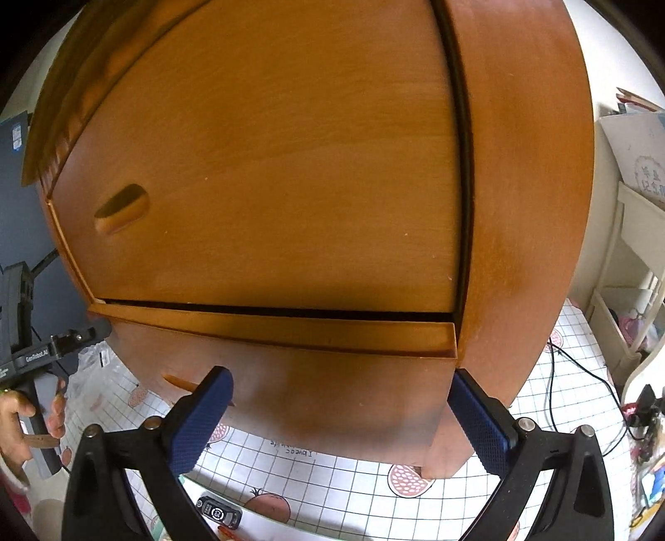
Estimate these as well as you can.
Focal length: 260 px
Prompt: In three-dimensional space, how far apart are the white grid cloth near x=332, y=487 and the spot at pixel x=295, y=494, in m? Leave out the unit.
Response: 0.052

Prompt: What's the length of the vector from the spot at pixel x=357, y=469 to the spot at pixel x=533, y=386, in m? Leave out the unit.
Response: 0.306

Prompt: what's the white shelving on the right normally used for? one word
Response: Storage

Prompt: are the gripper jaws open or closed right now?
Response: open, nothing between the pads

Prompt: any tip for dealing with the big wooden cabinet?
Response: Pull its door or drawer gently by the recessed grip rather than trying to lift the whole cabinet.

